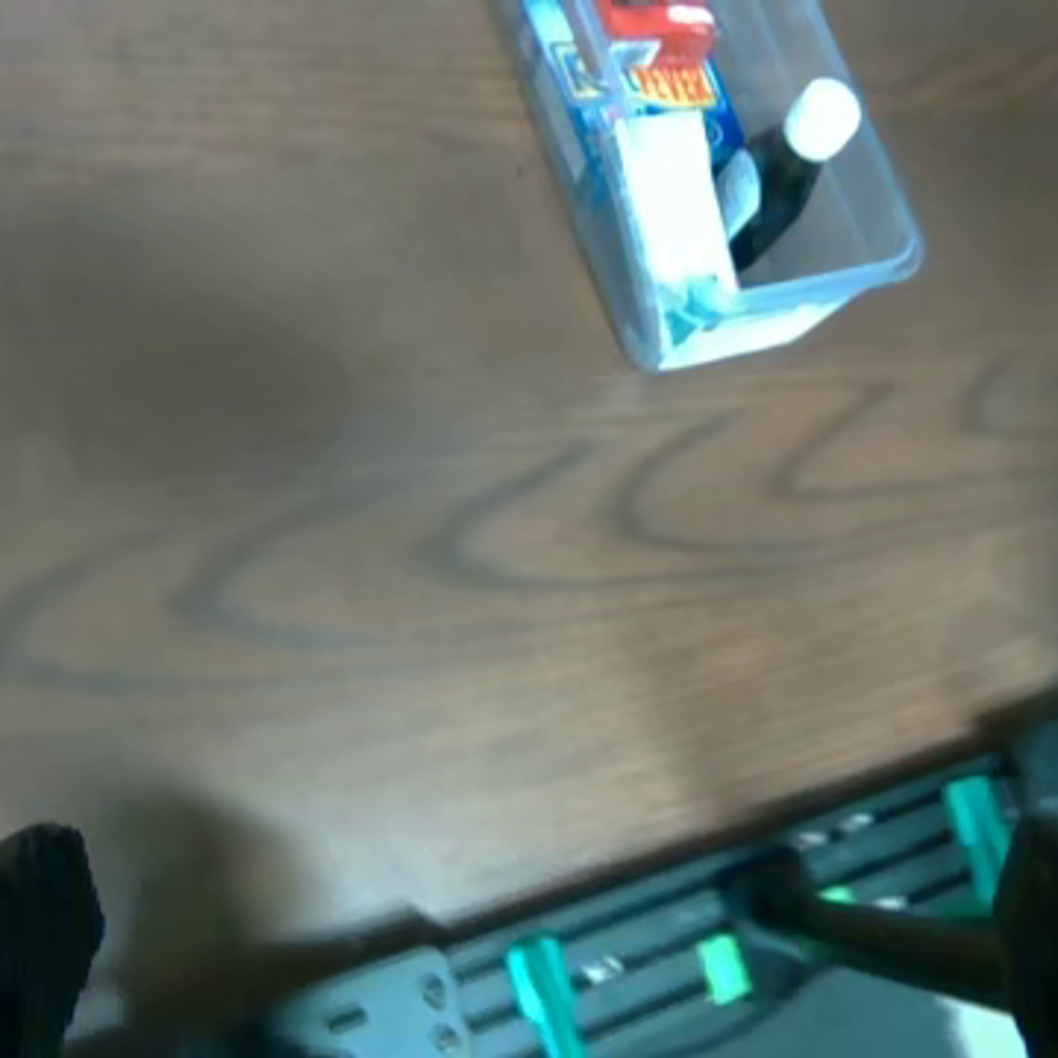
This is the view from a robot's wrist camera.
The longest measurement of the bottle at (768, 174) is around 0.084 m.
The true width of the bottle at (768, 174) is 0.039 m.
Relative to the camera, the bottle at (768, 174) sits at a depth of 0.476 m.
